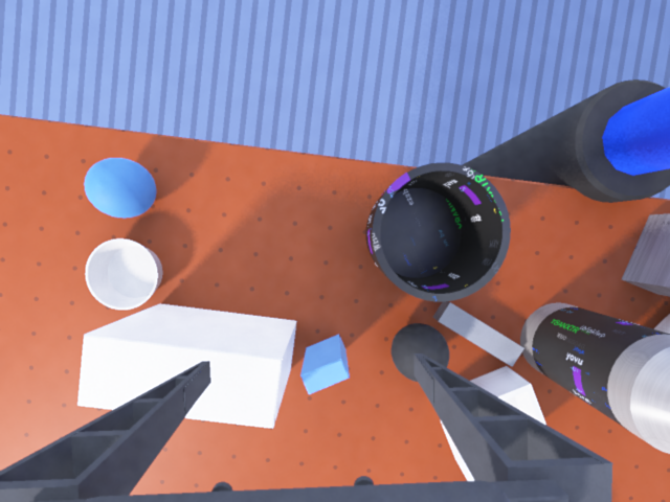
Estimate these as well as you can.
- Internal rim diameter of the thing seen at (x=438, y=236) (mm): 76
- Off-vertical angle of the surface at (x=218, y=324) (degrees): 0
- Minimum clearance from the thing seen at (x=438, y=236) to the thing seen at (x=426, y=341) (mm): 27
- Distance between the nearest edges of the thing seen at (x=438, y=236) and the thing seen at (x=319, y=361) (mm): 60
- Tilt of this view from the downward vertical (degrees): 3
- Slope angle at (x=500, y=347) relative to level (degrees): 0
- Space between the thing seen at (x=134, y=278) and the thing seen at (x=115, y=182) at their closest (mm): 16
